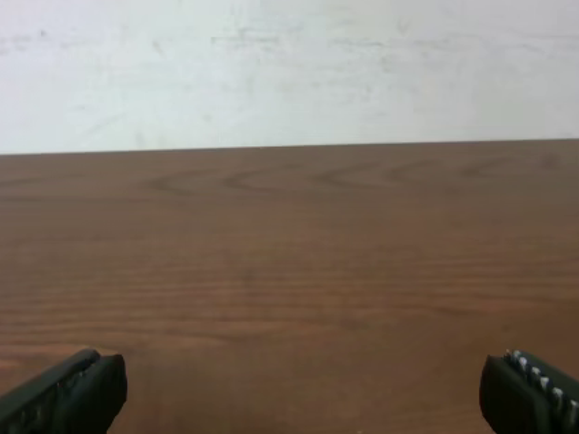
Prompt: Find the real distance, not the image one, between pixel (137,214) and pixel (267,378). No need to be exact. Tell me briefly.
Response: Best guess: 25 centimeters.

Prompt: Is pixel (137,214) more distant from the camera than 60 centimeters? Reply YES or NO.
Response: NO

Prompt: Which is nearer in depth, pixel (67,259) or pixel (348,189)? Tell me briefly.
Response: Looks like pixel (67,259).

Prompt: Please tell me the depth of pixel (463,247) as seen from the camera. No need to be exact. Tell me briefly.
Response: Looks like 43 centimeters.

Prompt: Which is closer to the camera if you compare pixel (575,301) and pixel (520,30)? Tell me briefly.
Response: Pixel (575,301), by the look of it.

